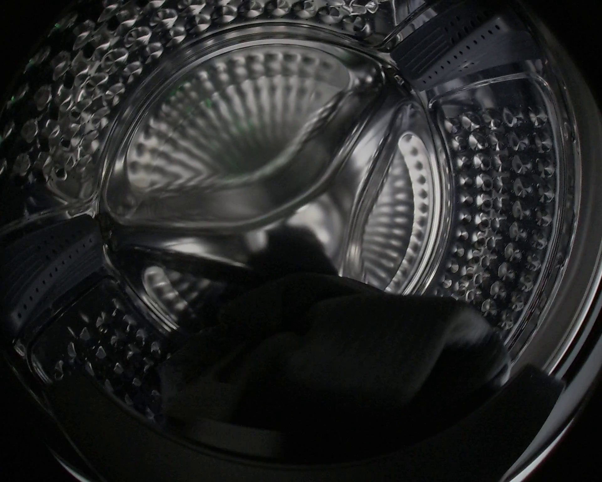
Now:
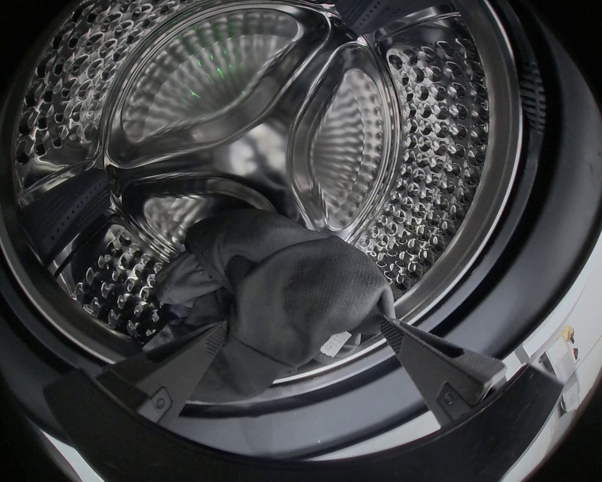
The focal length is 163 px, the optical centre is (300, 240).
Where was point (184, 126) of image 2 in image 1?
[208, 187]
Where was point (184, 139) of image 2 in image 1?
[205, 206]
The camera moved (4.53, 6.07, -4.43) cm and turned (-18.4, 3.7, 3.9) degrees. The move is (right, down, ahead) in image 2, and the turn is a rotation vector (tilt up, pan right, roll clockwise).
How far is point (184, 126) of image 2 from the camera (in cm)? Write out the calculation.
Same point in image 1: (208, 187)
Lens distortion: too large to triangulate
Depth by eye ~ 15.1 cm
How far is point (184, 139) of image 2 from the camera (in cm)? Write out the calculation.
Same point in image 1: (205, 206)
Lens distortion: too large to triangulate
Depth by eye ~ 15.9 cm
